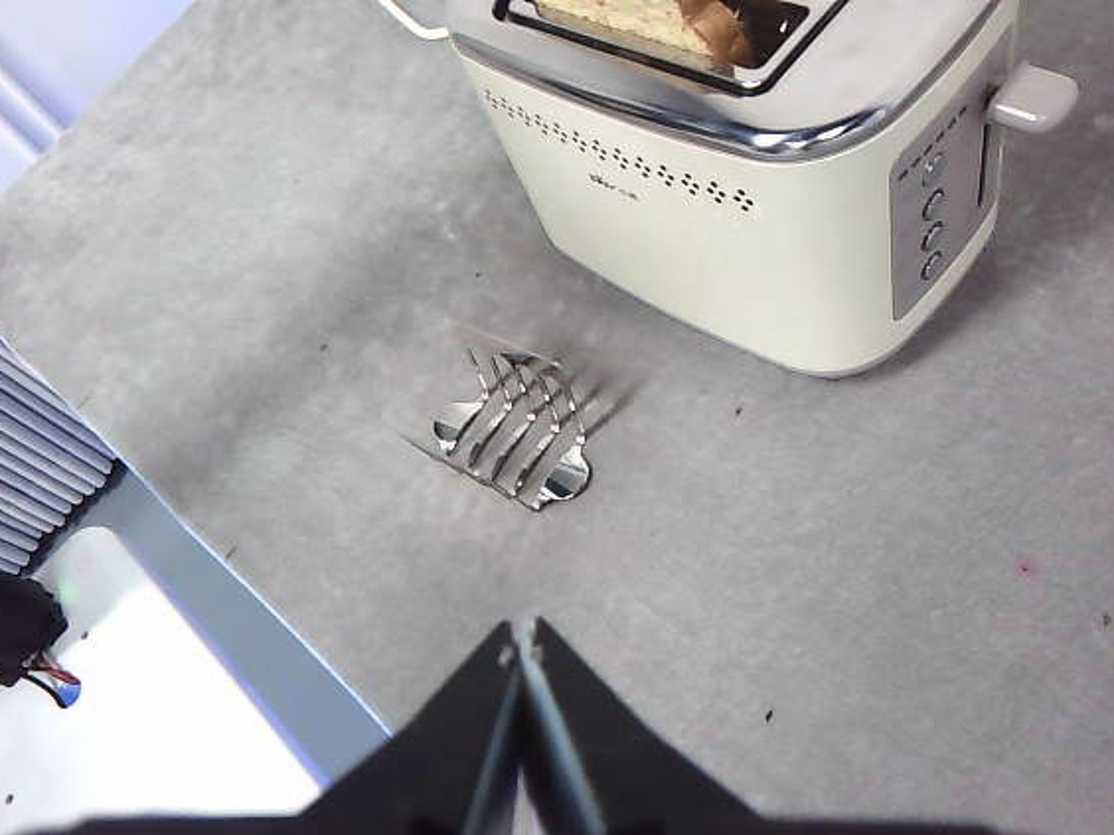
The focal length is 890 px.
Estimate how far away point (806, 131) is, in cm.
32.7
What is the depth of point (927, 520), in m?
0.42
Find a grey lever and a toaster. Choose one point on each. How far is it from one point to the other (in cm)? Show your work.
Grey lever: at (1035, 97), depth ≈ 35.0 cm
Toaster: at (795, 198), depth ≈ 34.7 cm
Difference in the image plane ≈ 10.4 cm
Depth difference = 35.0 − 34.7 = 0.3 cm
Distance = √(difference in the image plane² + depth difference²) = √(10.4² + 0.3²) = 10.4 cm
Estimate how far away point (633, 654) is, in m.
0.45
